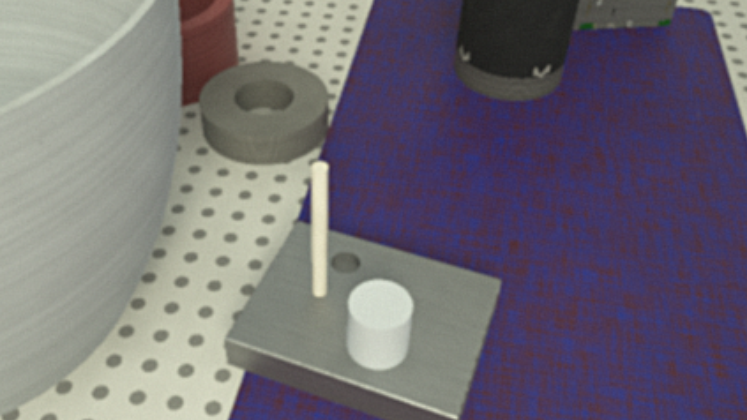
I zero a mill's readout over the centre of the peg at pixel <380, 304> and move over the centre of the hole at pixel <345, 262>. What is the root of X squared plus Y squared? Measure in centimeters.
4
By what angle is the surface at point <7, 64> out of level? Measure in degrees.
75
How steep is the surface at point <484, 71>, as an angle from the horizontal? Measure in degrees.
89
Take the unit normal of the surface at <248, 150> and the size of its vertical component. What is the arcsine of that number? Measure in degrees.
0
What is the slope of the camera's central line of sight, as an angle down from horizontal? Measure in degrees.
43
